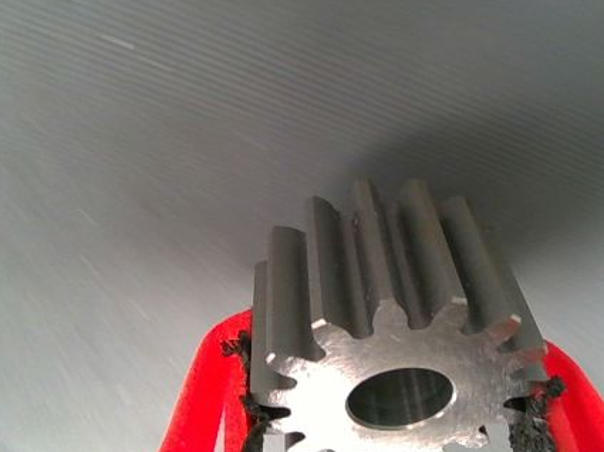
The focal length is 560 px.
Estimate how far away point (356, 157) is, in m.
0.09
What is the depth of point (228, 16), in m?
0.07
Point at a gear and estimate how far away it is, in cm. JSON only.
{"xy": [397, 339], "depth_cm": 6.9}
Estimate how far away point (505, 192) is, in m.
0.10
